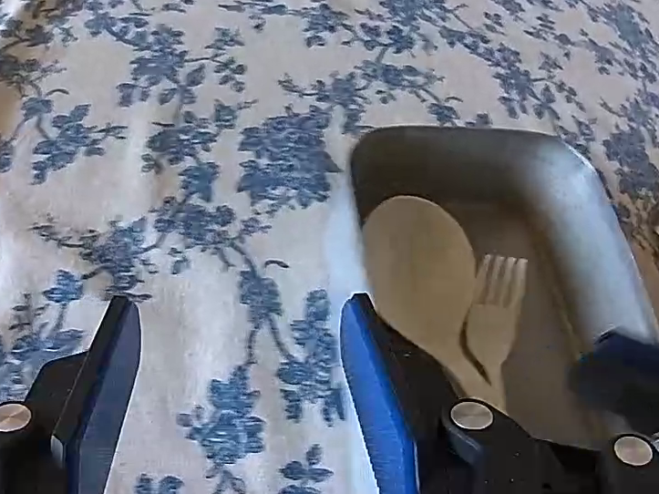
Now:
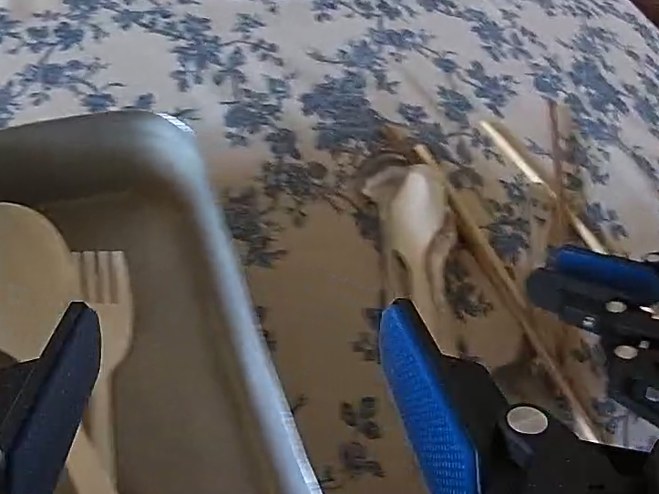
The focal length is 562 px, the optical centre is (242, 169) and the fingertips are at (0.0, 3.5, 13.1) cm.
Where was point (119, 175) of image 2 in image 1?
[489, 187]
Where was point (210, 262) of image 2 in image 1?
[575, 281]
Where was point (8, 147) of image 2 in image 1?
[424, 143]
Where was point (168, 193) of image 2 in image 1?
[530, 211]
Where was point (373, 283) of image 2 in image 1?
out of view
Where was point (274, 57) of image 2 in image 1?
[576, 101]
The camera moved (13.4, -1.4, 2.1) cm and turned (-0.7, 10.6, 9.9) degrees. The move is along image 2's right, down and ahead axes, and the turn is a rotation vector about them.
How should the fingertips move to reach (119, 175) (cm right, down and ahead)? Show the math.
In image 1: (489, 187)
Lens distortion: too large to triangulate
Estimated depth ≈ 25.4 cm
Right of the camera = (x − centre x) × depth ÷ focal length = (119 − 242) × 25.4 ÷ 562 = -5.6 cm
Down from the camera = (y − centre y) × depth ÷ focal length = (175 − 169) × 25.4 ÷ 562 = 0.3 cm
Offset = (right, down, depth) − fingertips = (-5.6, 0.3, 25.4) − (0.0, 3.5, 13.1) = (-5.6, -3.2, 12.3) cm
Is that point where the fingertips would close? no
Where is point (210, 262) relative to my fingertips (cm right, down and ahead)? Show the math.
In image 1: (575, 281)
Lens distortion: too large to triangulate
Estimated depth ≈ 24.2 cm
Right of the camera = (x − centre x) × depth ÷ focal length = (210 − 242) × 24.2 ÷ 562 = -1.4 cm
Down from the camera = (y − centre y) × depth ÷ focal length = (262 − 169) × 24.2 ÷ 562 = 4.0 cm
Offset = (right, down, depth) − fingertips = (-1.4, 4.0, 24.2) − (0.0, 3.5, 13.1) = (-1.4, 0.5, 11.1) cm
Is that point where the fingertips would close? no
